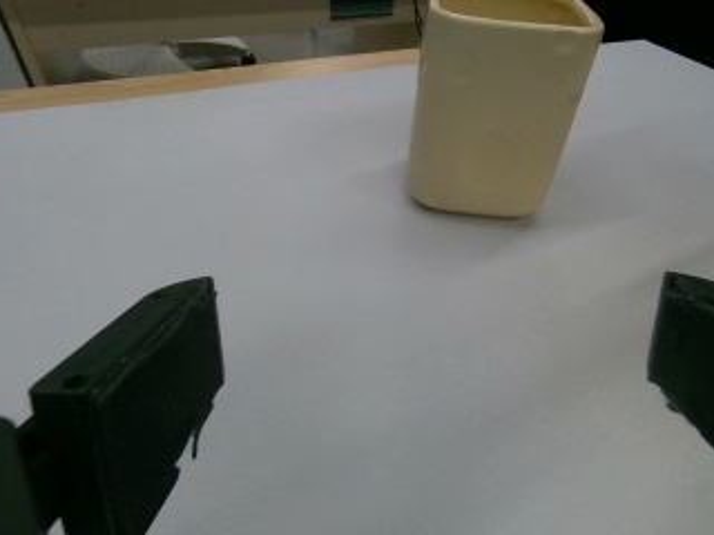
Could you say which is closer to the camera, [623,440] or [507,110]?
[623,440]

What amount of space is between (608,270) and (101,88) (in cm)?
43.9

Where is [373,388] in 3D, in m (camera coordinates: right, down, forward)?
(0.007, 0.050, 0.198)

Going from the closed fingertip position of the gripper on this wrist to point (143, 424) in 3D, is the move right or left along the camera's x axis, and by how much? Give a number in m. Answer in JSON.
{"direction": "left", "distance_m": 0.046}

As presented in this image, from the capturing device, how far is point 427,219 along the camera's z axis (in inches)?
11.21

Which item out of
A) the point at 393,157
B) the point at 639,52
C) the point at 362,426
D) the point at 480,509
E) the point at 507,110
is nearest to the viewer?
the point at 480,509

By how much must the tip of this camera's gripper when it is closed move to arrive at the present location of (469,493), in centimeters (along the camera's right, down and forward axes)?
(2.4, 7.2, 5.5)

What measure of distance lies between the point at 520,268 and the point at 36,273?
0.798 feet

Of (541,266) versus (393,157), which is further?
(393,157)

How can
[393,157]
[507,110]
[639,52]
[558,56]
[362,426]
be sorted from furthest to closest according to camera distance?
[639,52] > [393,157] > [507,110] > [558,56] > [362,426]

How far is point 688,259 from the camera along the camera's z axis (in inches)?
10.46

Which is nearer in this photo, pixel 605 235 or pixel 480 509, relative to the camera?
pixel 480 509

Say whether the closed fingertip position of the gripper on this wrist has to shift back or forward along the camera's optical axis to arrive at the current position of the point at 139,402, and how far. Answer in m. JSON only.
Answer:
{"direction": "back", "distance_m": 0.044}

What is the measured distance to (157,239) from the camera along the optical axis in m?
0.263

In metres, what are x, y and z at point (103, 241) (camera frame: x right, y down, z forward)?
(-0.132, -0.013, 0.260)

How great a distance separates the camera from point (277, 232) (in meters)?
0.271

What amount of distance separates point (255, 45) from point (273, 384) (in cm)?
208.1

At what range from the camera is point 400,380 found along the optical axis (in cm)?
20.2

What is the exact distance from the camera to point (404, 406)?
19.3 centimetres

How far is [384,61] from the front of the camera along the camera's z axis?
0.526 metres

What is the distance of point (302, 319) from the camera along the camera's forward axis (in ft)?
0.738

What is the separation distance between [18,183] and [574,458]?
1.077ft

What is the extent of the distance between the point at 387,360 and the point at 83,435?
0.157 m

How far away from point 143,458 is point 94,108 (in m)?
0.373

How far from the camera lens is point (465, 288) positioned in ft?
0.797

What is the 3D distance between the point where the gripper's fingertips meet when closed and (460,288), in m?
0.135

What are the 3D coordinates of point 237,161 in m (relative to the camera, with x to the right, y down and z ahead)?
(-0.078, -0.070, 0.323)
